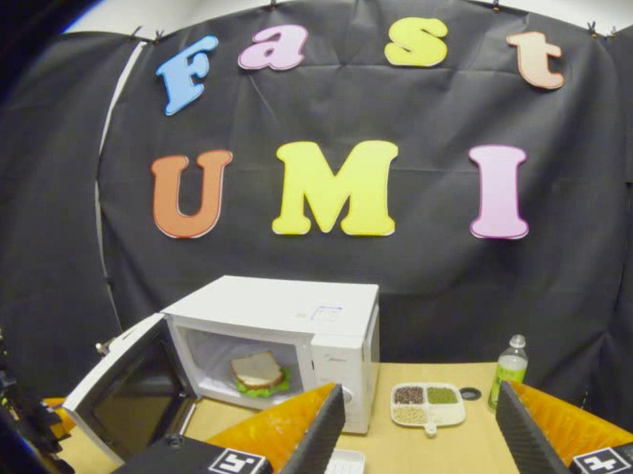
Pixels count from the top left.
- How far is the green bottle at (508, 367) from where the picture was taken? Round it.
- The green bottle at (508, 367) sits 44 centimeters from the camera.
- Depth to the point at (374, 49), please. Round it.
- As far as I can tell, the point at (374, 49) is 81 centimeters from the camera.
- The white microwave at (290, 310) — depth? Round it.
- The depth at the white microwave at (290, 310) is 59 centimeters.
